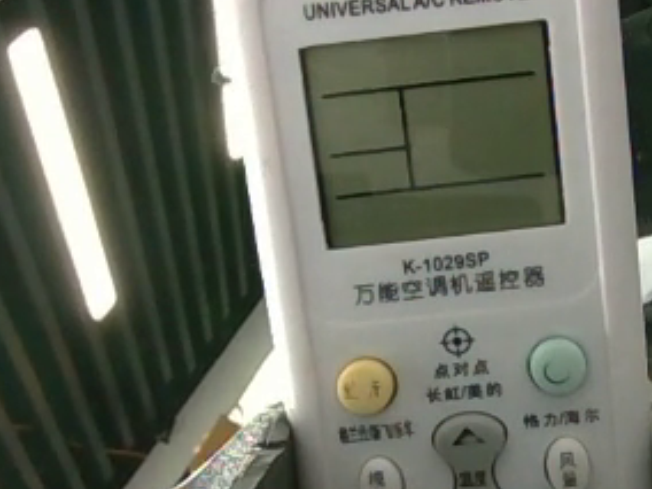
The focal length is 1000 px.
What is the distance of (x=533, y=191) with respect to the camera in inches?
4.78

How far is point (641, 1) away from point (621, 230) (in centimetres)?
12.7

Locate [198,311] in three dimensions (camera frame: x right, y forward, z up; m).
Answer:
(-0.537, 4.541, -0.301)

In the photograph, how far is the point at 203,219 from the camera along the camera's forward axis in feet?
14.17

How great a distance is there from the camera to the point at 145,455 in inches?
176.68

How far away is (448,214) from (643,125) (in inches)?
4.70

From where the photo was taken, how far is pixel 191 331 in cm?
455.6

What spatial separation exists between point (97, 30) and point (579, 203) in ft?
11.40

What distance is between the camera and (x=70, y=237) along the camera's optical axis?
11.859 ft

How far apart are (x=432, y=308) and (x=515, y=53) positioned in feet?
0.11

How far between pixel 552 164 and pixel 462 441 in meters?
0.04

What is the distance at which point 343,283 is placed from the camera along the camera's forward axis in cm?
12.7

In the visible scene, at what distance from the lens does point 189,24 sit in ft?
12.47

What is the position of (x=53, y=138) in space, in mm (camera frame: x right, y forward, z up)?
(-841, 3375, 330)

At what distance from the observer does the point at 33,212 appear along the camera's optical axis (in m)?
3.54

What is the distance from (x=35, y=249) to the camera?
3.61 metres

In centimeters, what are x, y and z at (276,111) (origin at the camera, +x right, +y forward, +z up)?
(-0.5, 12.7, 1.6)
